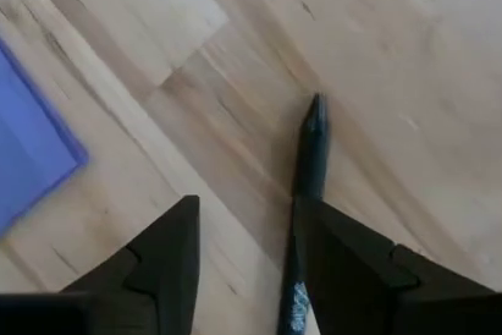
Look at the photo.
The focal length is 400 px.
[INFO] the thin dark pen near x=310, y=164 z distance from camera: 5.0 inches
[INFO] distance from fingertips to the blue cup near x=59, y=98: no blue cup in this image
